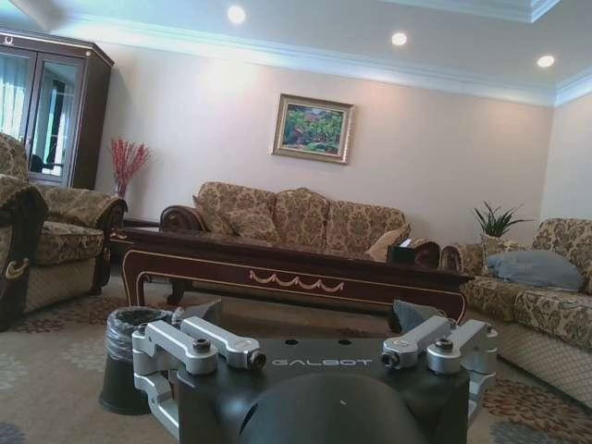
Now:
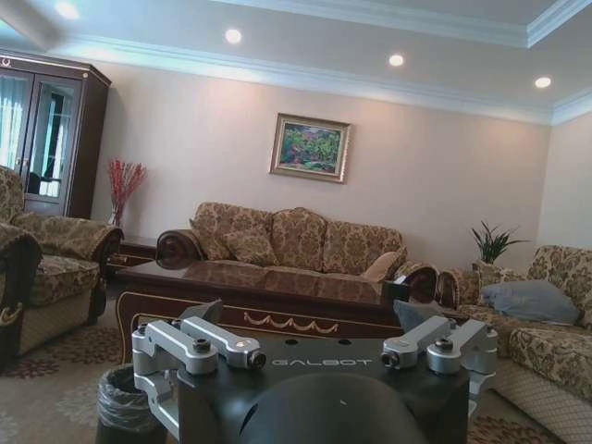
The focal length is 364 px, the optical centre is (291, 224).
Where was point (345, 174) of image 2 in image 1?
[348, 155]
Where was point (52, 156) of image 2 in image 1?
[55, 135]
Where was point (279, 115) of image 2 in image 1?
[282, 95]
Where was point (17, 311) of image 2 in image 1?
[23, 266]
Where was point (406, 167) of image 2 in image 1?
[409, 148]
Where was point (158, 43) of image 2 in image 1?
[161, 23]
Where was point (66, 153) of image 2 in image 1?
[68, 132]
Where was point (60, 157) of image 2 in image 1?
[63, 137]
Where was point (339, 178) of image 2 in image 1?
[341, 160]
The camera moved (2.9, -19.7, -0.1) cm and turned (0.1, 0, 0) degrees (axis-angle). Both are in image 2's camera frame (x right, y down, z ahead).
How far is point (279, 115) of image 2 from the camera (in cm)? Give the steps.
Match in image 1: (282, 95)
Lens distortion: small
Without the rotation = (282, 95) rotated by (-0.1, 0, 0) degrees = (282, 96)
Shift in y = 96 − 115 = -19 px
Pixels from centre = 96 − 224 = -128 px
Depth = (focal length × move down − pixels from centre × move ahead) / shift = (364 × (-19.7) − (-128) × (-0.1)) / (-19) = (-7170.8 − 12.8) / (-19) = -7183.6 / (-19) = 378.1 cm
